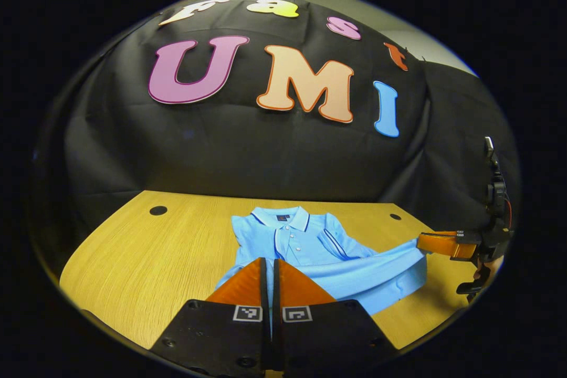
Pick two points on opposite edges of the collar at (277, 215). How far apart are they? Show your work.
True size: about 15.5 cm
Edges: (251, 213), (308, 219)
Apparent size = sqrt((308 - 251)^2 + (219 - 213)^2) = 57 px
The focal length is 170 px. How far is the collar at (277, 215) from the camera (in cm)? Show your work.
Depth = focal length * true size / apparent size = 170 * 15.5 / 57 = 46.2 cm
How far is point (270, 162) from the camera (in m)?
0.512
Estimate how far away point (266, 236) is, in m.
0.354
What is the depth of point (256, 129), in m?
0.459
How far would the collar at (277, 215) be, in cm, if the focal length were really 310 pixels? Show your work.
Depth = focal length * true size / apparent size = 310 * 15.5 / 57 = 84.3 cm
